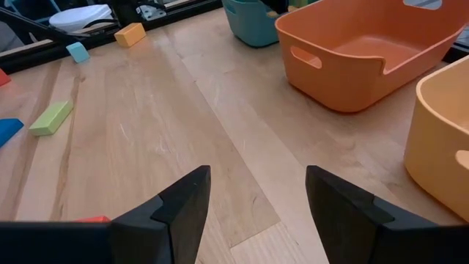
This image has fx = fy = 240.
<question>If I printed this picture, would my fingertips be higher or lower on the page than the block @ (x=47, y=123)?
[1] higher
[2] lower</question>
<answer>[2] lower</answer>
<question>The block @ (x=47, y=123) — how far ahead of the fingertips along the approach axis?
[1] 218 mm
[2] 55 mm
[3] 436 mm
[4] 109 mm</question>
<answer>[1] 218 mm</answer>
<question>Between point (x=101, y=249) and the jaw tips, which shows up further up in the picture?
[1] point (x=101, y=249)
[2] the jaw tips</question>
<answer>[2] the jaw tips</answer>
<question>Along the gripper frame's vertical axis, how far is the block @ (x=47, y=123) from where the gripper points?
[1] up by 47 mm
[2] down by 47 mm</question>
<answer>[2] down by 47 mm</answer>
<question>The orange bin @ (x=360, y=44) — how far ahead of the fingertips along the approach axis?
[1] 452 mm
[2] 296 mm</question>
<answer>[2] 296 mm</answer>
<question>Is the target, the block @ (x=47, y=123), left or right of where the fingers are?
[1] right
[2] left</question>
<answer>[2] left</answer>
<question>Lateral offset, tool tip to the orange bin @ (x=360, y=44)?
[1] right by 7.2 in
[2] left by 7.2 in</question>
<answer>[1] right by 7.2 in</answer>
